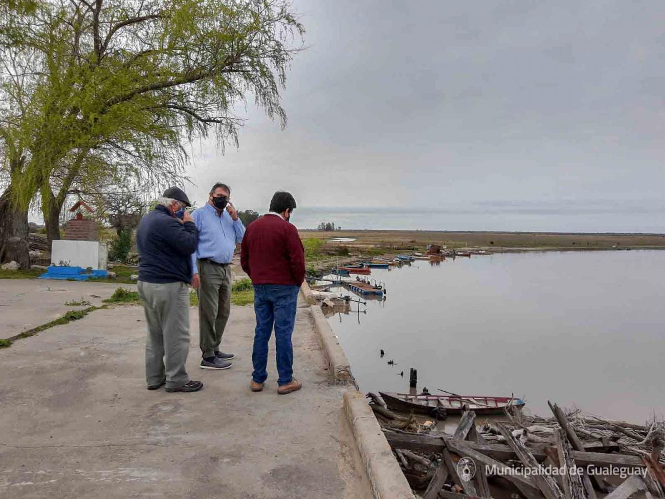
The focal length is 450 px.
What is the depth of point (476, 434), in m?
5.871
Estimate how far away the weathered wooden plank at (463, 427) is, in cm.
584.4
